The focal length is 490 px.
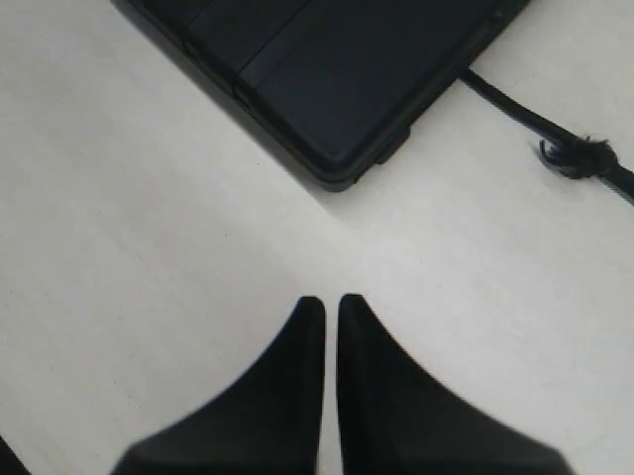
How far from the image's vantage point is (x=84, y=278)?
0.307m

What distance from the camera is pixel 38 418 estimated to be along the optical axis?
0.971ft

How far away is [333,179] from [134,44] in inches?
7.01

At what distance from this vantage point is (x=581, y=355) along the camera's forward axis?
0.915 ft

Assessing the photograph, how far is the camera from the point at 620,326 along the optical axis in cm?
28.0

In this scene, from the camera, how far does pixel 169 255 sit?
30.5 centimetres

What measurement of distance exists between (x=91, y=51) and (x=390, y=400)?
335 mm

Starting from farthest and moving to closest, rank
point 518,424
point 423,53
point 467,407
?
point 518,424 > point 423,53 > point 467,407

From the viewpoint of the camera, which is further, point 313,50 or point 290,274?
point 290,274

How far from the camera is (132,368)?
11.67 inches

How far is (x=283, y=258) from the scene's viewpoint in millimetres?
300

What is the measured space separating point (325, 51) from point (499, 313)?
0.581 ft

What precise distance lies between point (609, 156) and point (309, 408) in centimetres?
28.5

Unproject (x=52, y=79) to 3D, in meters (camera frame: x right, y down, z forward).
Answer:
(-0.176, -0.093, 0.329)

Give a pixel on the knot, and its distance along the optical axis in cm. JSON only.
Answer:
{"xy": [580, 153], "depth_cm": 28.9}

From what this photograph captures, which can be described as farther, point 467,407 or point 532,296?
point 532,296

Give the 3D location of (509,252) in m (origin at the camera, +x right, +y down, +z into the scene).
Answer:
(0.114, 0.020, 0.290)

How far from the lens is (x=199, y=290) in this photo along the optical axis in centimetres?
30.1
